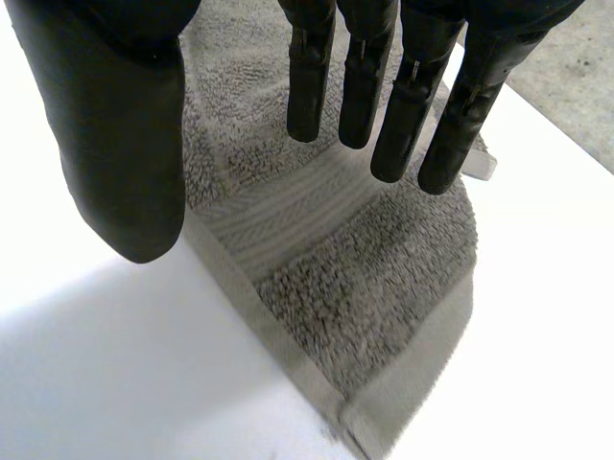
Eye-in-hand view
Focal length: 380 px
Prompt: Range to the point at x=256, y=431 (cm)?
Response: Approximately 10.8 centimeters.

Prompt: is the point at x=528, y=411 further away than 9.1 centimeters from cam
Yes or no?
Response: Yes

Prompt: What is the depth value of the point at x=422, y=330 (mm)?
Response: The point at x=422, y=330 sits about 154 millimeters away.

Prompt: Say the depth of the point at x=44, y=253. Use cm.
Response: 11.2 centimeters or so.

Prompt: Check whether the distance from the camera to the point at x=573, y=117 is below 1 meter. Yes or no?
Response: Yes

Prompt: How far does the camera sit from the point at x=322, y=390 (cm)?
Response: It's roughly 12.3 centimeters from the lens.

